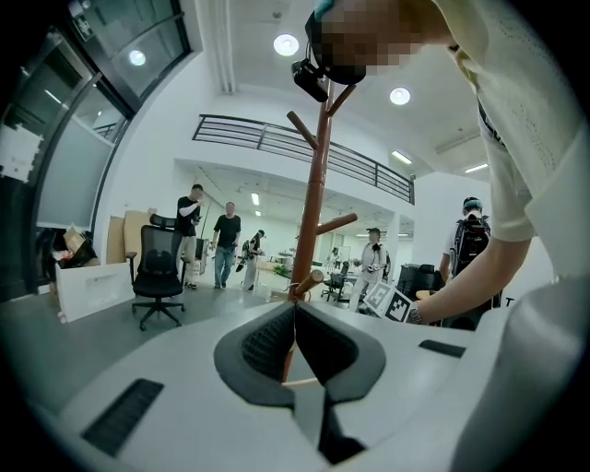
> How far is the surface at column 375, row 121 to the surface at column 382, row 151?
a. 1.8 feet
b. 3.0 feet
c. 5.1 feet
b
> Which of the surface at column 375, row 169 or the surface at column 214, row 134 is the shorter distance from the camera?
a. the surface at column 214, row 134
b. the surface at column 375, row 169
a
> how far away is the railed balcony at column 277, row 137 from the camera in this shot
a. 2.5 feet
b. 6.1 feet
c. 3.9 feet
d. 9.6 feet
d
> Find the depth of the surface at column 182, row 180.
a. 5.4 feet
b. 8.4 feet
b
> Quick one: depth of the surface at column 375, row 121?
a. 9.7 feet
b. 5.9 feet
a
